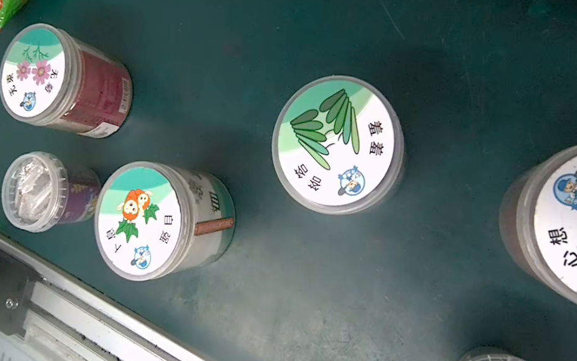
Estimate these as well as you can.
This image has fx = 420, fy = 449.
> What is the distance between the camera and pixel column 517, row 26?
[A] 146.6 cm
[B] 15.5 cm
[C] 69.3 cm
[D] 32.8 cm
D
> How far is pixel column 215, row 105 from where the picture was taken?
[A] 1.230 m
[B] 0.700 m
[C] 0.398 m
C
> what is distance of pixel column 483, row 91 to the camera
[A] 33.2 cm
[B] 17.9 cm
A
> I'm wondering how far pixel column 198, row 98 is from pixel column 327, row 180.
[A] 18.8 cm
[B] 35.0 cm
A
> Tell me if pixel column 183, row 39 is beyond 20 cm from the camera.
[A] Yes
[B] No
A
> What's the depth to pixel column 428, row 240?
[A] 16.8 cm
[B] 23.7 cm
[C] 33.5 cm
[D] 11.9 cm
C
